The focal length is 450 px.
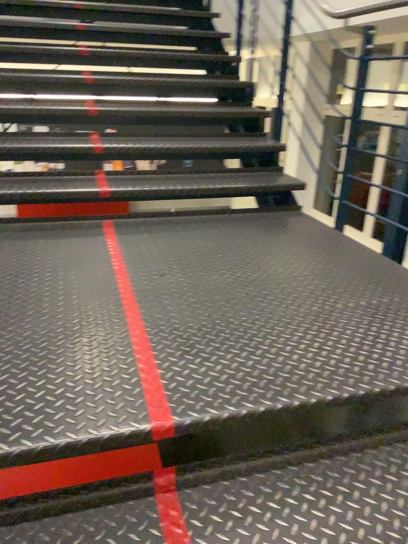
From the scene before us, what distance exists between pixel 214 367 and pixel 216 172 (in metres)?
1.71

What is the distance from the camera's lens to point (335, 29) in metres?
2.35

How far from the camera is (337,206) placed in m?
2.40

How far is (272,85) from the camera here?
3.00m

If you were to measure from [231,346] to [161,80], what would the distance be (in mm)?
2388

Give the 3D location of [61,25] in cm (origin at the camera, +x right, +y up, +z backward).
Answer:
(-104, 176, -330)

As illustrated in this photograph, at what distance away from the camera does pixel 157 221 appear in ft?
7.66

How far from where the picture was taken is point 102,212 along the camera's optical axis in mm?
2330

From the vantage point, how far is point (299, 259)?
189cm

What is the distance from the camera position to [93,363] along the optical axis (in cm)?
116

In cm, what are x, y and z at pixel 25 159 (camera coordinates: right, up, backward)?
(-100, 60, -253)

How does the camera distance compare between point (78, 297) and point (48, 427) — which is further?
point (78, 297)

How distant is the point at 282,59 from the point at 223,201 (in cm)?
111

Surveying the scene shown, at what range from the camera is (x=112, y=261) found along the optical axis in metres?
1.80

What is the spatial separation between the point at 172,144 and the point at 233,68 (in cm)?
113

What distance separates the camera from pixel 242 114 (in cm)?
310

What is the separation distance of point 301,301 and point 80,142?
177cm

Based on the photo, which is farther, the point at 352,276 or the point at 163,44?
the point at 163,44

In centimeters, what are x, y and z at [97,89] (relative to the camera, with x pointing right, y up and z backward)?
(-70, 118, -300)

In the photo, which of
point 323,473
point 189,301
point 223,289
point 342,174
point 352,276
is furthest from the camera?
point 342,174

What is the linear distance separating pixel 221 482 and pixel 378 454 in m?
0.41

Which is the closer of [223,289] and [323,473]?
[323,473]

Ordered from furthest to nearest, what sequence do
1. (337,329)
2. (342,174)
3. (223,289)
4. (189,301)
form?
1. (342,174)
2. (223,289)
3. (189,301)
4. (337,329)
